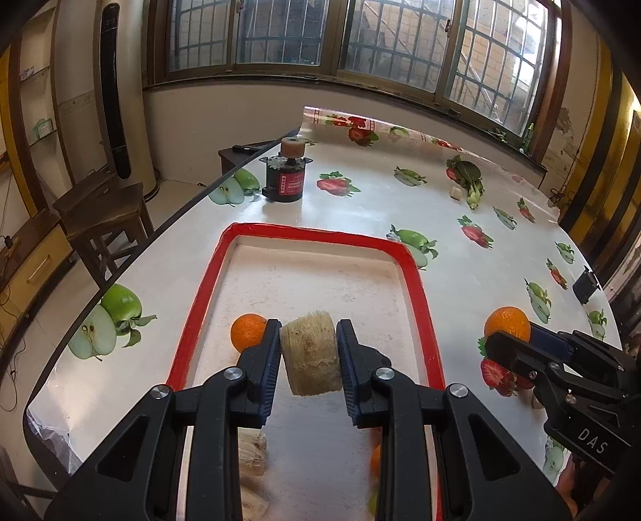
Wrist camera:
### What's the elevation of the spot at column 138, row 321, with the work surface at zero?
Roughly 0mm

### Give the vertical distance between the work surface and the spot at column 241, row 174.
Roughly 24mm

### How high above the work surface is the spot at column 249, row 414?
Roughly 115mm

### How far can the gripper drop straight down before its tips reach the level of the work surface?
Roughly 79mm

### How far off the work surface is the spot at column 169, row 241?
Roughly 18mm

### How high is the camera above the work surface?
Roughly 197mm

